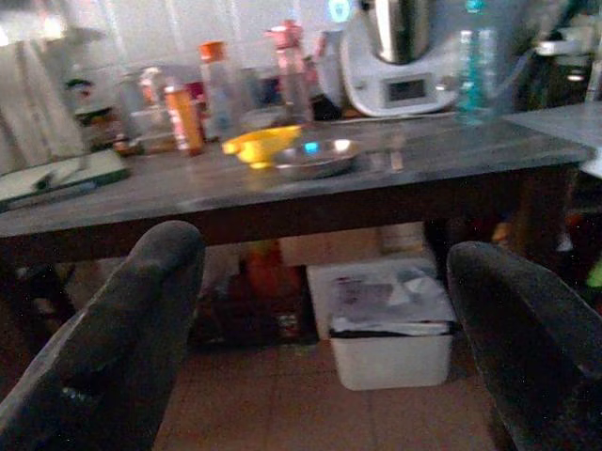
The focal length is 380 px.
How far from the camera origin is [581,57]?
81.0 centimetres

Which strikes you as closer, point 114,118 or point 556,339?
point 556,339

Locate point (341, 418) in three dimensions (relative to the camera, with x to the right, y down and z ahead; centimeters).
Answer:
(10.6, 51.4, 98.6)

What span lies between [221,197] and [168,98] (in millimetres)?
402

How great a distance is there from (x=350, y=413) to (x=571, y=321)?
105.8 cm

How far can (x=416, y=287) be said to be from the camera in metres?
0.985

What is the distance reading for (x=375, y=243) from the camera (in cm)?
111.3

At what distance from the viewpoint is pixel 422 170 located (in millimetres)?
546

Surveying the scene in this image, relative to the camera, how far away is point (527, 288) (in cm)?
7.1

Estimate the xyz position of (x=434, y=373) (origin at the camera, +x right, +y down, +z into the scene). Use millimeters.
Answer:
(353, 403, 1002)

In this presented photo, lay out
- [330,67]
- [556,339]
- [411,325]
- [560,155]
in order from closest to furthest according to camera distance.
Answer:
[556,339] → [560,155] → [411,325] → [330,67]

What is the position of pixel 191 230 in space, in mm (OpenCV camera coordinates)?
(-27, 2, 94)

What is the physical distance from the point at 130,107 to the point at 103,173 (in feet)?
1.500

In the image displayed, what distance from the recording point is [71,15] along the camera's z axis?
3.689 ft

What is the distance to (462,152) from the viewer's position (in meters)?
0.587

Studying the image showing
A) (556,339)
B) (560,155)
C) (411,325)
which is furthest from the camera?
(411,325)

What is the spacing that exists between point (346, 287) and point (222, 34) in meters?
0.820

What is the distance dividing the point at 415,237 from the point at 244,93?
2.175ft

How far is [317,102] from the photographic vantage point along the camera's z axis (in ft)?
3.447

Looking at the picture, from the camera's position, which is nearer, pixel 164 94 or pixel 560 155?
pixel 560 155

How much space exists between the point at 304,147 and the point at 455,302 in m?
0.591

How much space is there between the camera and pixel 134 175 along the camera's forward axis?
82.9cm

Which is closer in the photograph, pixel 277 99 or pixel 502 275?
pixel 502 275
